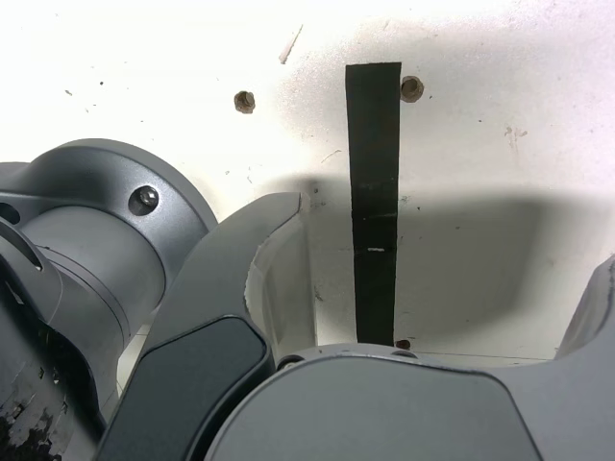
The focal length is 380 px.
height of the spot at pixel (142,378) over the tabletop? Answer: around 11.1 centimeters
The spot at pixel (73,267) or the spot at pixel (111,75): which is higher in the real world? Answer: the spot at pixel (73,267)
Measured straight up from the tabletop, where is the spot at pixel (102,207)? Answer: around 2.0 centimeters
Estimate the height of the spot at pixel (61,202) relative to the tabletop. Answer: around 2.2 centimeters
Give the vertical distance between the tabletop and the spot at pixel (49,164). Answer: around 1.6 centimeters
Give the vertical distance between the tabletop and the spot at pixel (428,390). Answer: around 11.2 centimeters
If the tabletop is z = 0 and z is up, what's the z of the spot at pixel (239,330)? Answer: around 10.0 centimeters
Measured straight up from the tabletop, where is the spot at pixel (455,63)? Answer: around 0.0 centimeters
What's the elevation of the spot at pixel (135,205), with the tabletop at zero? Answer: around 1.6 centimeters
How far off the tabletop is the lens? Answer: around 14.9 centimeters
